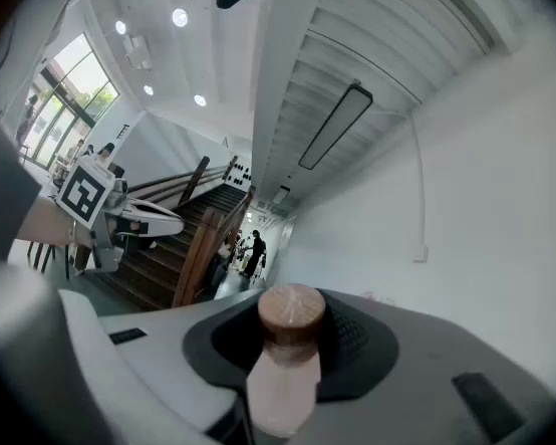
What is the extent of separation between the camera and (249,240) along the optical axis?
5.858 metres

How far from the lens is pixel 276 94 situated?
4.021 ft

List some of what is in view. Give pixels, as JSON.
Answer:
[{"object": "small bottle", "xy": [288, 370]}]

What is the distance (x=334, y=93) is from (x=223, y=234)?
230.7 centimetres

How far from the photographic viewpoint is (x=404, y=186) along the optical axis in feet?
2.827

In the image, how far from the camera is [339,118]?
965mm

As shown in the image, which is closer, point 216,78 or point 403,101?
point 403,101

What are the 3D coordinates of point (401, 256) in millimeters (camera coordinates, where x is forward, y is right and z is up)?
(750, 752, -221)

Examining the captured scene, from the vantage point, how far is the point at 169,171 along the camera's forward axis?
2540 mm

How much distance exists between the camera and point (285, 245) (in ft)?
13.051

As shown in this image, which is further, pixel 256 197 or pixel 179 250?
pixel 256 197

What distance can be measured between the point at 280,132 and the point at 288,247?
8.502 feet

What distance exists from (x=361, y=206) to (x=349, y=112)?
0.860 meters

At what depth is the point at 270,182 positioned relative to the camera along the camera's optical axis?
142.34 inches

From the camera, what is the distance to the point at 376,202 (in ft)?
3.731

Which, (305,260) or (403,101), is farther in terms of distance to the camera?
(305,260)

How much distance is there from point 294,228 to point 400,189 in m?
2.898

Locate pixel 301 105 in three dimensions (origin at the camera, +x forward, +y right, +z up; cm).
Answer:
(134.4, 23.4, 124.2)
